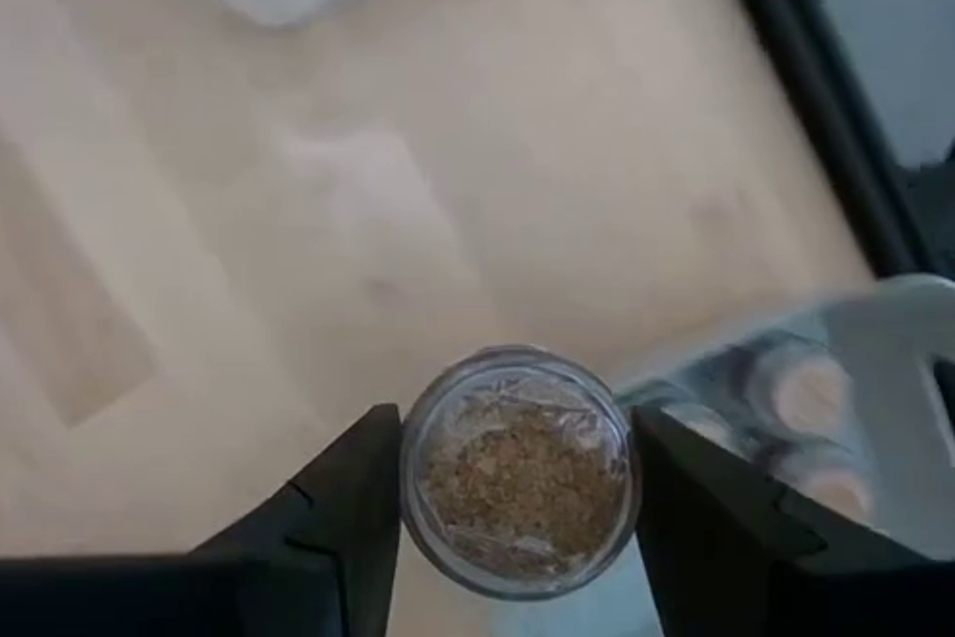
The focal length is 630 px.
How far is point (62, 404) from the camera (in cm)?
26.9
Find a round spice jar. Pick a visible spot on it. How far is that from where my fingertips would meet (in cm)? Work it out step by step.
Where the fingertips would meet: at (521, 431), depth ≈ 10.9 cm
Round spice jar: at (516, 468), depth ≈ 9.1 cm
Forward = object depth - fingertip depth = 9.1 - 10.9 = -1.8 cm
Right of the fingertips ≈ -0.2 cm
Down from the fingertips ≈ 0.2 cm
Total distance = sqrt(forward^2 + right^2 + down^2) = sqrt((-1.8)^2 + (-0.2)^2 + 0.2^2) = 1.8 cm
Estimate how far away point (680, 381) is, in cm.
23.2
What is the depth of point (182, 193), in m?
0.265
